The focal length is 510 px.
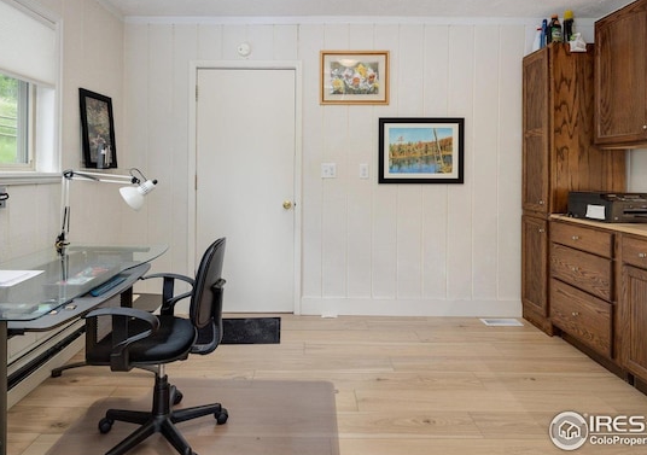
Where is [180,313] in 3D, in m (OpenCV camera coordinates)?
(-1.15, 0.69, 4.06)

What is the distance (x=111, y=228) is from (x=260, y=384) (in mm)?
1777

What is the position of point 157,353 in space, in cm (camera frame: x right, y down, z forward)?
(-64, 48, 195)

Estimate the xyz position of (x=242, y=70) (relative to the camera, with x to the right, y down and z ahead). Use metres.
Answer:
(-0.64, -1.24, 3.98)

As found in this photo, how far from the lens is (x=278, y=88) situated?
399 centimetres

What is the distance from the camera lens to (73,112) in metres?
3.15

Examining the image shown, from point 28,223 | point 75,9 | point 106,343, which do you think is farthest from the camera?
point 75,9

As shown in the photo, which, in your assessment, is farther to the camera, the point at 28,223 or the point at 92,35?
the point at 92,35

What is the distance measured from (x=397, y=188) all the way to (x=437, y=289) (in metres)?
0.87

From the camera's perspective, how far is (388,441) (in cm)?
219

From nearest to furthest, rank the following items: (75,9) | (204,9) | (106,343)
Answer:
(106,343)
(75,9)
(204,9)

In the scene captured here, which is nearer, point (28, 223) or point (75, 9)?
point (28, 223)

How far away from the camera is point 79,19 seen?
318cm

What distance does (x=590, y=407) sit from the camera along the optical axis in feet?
8.37

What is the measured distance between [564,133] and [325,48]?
6.11 feet

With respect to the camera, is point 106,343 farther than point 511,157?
No

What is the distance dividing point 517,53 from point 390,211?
5.19ft

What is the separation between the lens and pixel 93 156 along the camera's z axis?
3361 mm

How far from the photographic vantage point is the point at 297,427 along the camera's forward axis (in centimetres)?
230

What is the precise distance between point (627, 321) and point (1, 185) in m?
3.27

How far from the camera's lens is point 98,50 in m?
3.49

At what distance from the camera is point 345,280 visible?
161 inches

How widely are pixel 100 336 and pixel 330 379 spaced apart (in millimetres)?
1305
